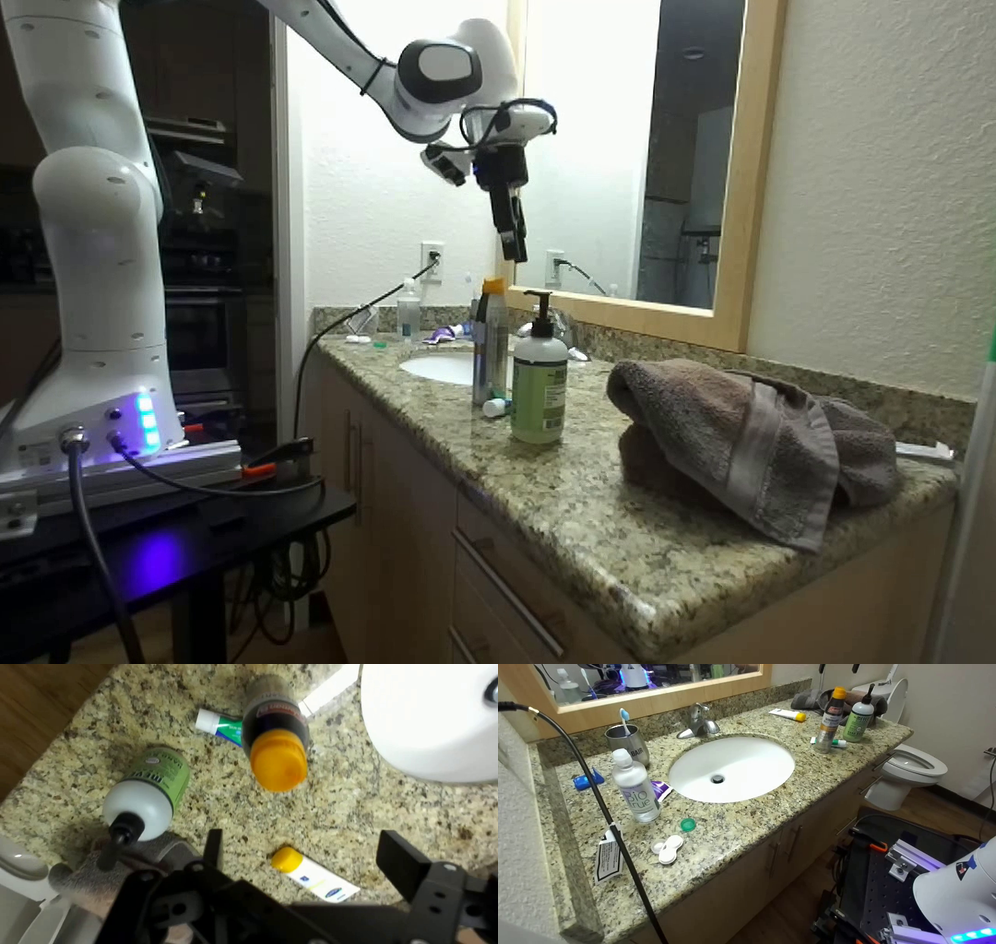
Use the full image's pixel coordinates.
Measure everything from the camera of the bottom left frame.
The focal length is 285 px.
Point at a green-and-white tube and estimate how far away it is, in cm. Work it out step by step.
Position in the image: (231, 729)
Opposite edges: (217, 736), (225, 715)
Apparent size = sqrt((225 - 217)^2 + (736 - 715)^2) = 22 px
Real size ≈ 2.6 cm
Distance = focal length * real size / apparent size = 285 * 2.6 / 22 = 33.7 cm
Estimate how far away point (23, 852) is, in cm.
111.7
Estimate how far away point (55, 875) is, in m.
0.36
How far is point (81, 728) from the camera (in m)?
0.36
